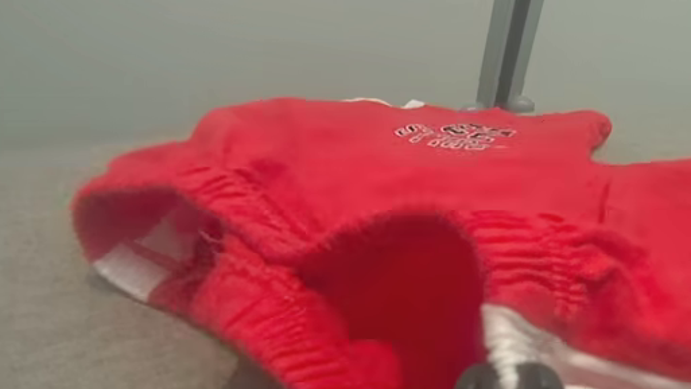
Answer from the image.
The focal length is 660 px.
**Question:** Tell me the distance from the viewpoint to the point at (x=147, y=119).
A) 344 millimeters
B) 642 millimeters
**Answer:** B

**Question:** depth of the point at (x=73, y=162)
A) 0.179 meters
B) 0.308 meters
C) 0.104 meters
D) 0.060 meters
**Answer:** B

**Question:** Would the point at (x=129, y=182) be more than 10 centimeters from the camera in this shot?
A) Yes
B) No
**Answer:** A

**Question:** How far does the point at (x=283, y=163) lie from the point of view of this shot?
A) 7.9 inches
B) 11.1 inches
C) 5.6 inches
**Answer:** A

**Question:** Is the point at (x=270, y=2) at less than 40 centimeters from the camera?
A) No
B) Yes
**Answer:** A

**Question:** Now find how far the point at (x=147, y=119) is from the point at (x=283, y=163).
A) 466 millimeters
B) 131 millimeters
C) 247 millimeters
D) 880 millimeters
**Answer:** A

